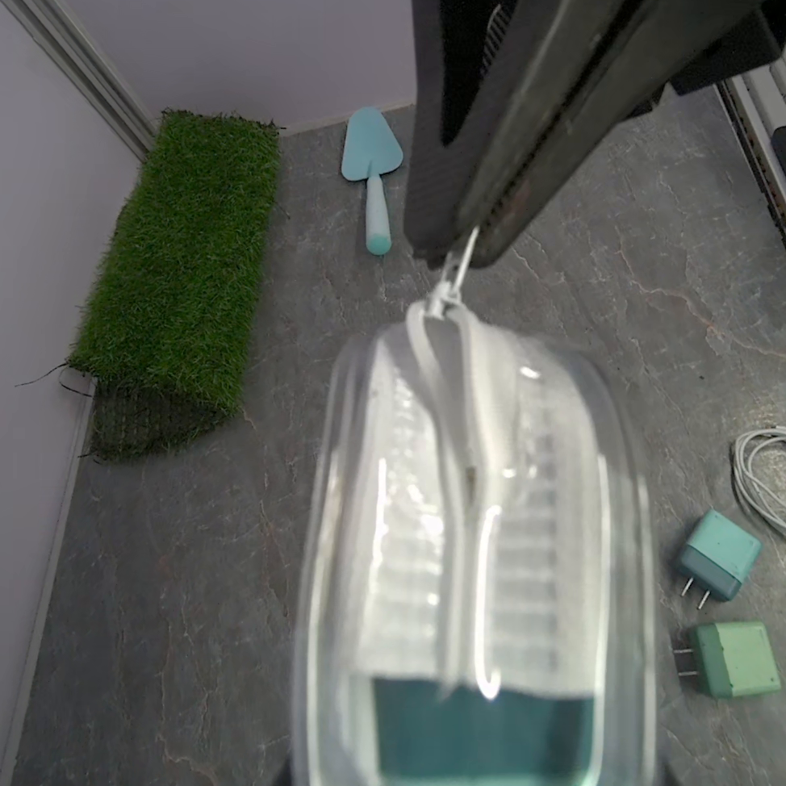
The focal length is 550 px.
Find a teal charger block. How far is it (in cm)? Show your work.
Pixel: (718, 555)
Endpoints: (699, 584), (739, 527)
Size in the image = sqrt((739 - 699)^2 + (584 - 527)^2) = 70 px
Real size: about 4.8 cm
Distance = focal length * real size / size in the image = 550 * 4.8 / 70 = 37.7 cm
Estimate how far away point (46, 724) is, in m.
0.44
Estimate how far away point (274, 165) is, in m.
0.65
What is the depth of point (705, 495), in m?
0.42
